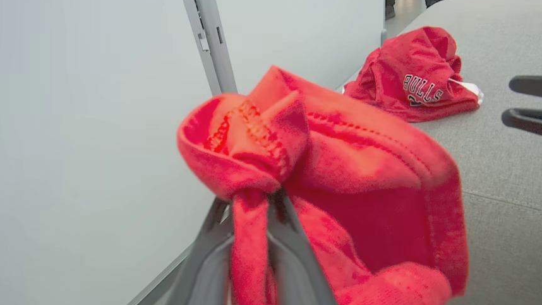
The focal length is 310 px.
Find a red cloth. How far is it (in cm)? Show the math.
Position in the image: (403, 84)
Endpoints: (391, 38), (420, 121)
Apparent size = √((420 − 391)² + (121 − 38)²) = 88 px
Actual size ≈ 13.3 cm
Depth = focal length × actual size / apparent size = 310 × 13.3 / 88 = 46.9 cm
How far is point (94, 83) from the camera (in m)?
0.506
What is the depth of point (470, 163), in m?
0.365
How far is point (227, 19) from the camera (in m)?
0.669
